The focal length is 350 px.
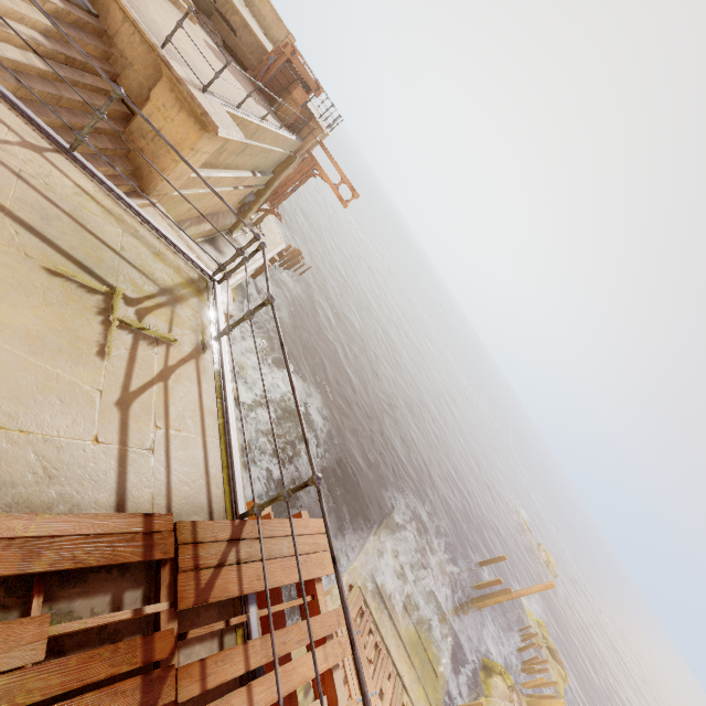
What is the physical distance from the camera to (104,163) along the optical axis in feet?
22.3

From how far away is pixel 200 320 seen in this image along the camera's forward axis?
4.51 meters

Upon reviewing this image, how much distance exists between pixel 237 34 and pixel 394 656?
2478 cm

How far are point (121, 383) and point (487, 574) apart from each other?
1465 inches

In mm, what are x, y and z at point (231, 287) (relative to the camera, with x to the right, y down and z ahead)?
(-6032, -3248, 17469)

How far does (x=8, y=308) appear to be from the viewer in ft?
8.82

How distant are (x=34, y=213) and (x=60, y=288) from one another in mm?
861

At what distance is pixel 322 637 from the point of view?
3.35 metres

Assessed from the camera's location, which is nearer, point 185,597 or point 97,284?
point 185,597

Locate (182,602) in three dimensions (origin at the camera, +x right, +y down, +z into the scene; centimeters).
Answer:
(-121, 177, 250)

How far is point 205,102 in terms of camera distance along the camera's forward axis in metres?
7.25

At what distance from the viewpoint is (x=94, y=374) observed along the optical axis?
2975 mm

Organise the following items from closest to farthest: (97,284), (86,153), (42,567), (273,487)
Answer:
(42,567) < (97,284) < (86,153) < (273,487)

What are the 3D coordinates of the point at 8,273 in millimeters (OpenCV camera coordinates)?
(-2762, -641, 2828)

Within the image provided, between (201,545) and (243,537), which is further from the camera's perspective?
(243,537)

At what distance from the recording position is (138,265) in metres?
4.11

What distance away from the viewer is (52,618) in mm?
2014

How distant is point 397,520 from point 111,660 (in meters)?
21.3

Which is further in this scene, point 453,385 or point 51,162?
point 453,385

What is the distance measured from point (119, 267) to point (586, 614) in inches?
3460

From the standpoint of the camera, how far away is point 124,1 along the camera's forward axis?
680cm

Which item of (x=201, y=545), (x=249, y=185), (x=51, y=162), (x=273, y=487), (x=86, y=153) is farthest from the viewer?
(x=249, y=185)

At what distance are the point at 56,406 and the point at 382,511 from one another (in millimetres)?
21847
